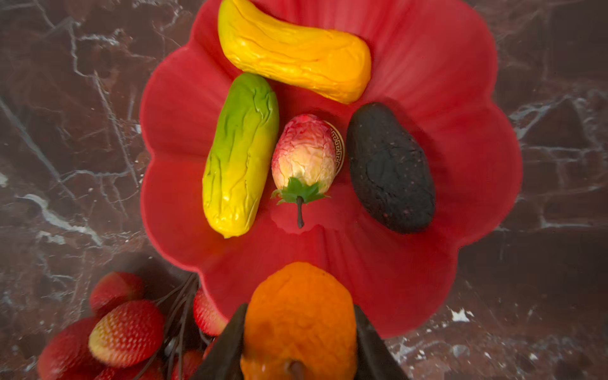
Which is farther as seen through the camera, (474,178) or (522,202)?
(522,202)

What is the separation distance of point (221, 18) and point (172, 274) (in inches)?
8.09

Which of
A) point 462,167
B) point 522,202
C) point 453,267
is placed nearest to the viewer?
point 453,267

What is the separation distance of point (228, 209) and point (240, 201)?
0.033 feet

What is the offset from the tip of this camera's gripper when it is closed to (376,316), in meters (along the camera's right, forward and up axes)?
(0.050, 0.036, -0.021)

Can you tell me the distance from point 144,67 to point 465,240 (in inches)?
12.69

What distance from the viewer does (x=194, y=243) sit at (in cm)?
15.9

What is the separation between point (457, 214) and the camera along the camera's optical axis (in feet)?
0.44

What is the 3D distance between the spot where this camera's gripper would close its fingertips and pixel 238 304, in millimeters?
65

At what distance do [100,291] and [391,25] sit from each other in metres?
0.30

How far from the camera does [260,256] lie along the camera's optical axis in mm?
170

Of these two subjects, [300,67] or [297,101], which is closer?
[300,67]

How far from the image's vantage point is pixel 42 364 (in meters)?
0.14

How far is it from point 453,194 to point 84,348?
26.5 centimetres

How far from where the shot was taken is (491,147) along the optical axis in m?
0.13

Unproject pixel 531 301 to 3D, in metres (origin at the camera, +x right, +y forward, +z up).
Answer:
(0.174, 0.159, -0.076)

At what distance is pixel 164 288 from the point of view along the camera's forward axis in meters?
0.20

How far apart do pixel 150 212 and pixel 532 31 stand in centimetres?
33.4

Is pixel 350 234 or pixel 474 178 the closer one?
pixel 474 178

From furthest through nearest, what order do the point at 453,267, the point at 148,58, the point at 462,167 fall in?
the point at 148,58
the point at 462,167
the point at 453,267

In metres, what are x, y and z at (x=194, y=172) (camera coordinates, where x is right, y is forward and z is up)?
(-0.084, 0.179, 0.014)

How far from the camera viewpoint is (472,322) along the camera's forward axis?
162 mm

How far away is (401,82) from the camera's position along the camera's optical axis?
0.17 meters

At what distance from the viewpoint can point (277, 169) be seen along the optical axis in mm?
151

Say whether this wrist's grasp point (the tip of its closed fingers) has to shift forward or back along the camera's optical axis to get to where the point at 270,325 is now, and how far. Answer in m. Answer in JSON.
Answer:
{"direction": "back", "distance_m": 0.023}

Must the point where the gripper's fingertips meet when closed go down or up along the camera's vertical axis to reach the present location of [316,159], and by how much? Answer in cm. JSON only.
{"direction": "up", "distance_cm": 7.0}

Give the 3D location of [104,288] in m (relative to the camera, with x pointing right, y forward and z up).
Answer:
(-0.157, 0.176, -0.075)
